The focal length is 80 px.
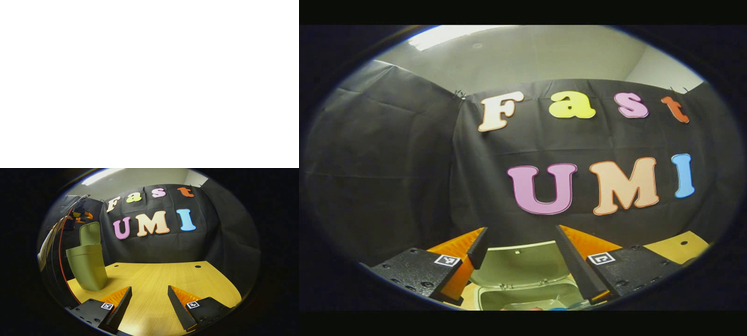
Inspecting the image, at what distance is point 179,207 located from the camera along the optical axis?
1.906 ft

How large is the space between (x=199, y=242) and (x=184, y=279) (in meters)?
0.478

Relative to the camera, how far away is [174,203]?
1.920 ft

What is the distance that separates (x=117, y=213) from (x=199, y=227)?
106.0 centimetres

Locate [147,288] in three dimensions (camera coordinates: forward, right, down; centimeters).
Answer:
(34.6, -0.3, 16.0)

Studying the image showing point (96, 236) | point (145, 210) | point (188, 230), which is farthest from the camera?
point (145, 210)

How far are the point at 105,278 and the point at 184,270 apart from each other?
542 mm

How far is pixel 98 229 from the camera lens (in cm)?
37.9

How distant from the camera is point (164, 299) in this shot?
0.251 metres

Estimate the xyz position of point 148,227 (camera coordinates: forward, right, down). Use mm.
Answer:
(754, 3, -380)

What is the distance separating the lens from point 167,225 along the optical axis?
67.9 centimetres

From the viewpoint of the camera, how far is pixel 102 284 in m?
0.354

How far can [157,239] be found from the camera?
0.751 metres

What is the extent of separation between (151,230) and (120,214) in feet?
1.885

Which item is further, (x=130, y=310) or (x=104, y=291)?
(x=104, y=291)

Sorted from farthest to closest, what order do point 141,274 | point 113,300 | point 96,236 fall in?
point 141,274 > point 96,236 > point 113,300

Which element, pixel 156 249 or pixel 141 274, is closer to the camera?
pixel 141 274

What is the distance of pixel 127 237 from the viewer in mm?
867

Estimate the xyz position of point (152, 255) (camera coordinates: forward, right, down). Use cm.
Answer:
(80.6, 4.7, -5.0)

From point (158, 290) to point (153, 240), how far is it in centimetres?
58.3

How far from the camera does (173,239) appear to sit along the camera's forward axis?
27.30 inches

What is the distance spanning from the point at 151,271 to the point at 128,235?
1.860 feet

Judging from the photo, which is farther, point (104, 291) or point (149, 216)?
point (149, 216)
